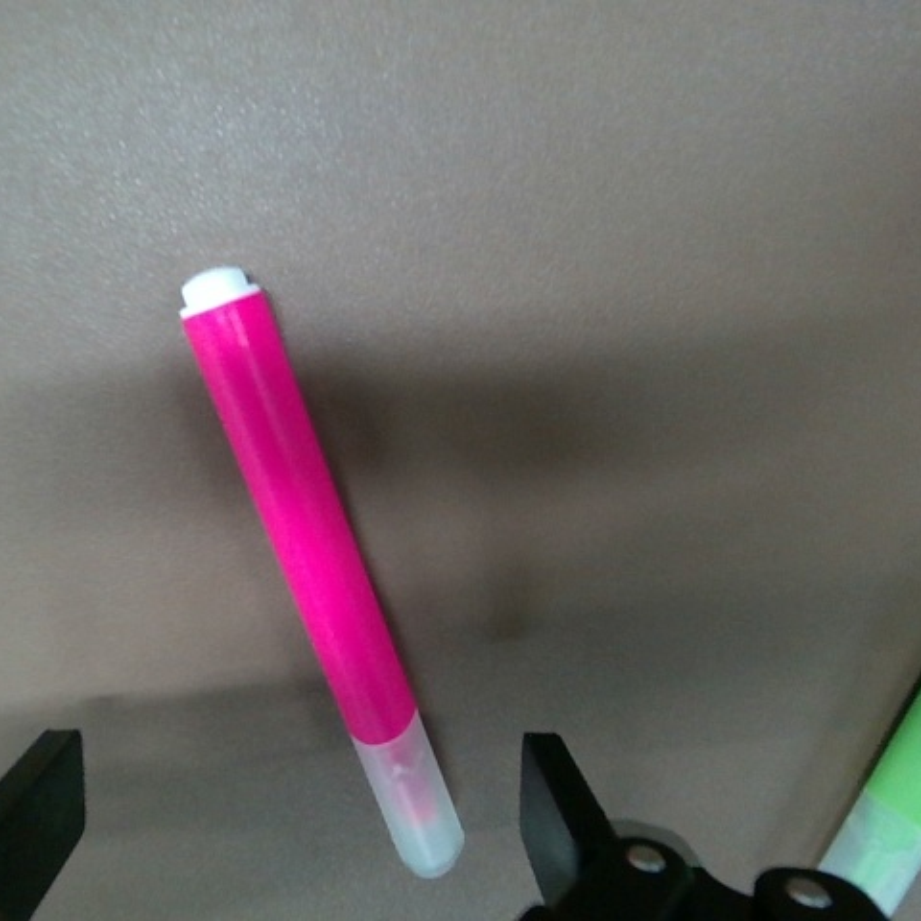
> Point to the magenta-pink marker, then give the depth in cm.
(313, 576), 14.3 cm
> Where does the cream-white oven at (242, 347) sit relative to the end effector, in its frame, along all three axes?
no cream-white oven visible
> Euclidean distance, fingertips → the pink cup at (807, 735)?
no pink cup in this image
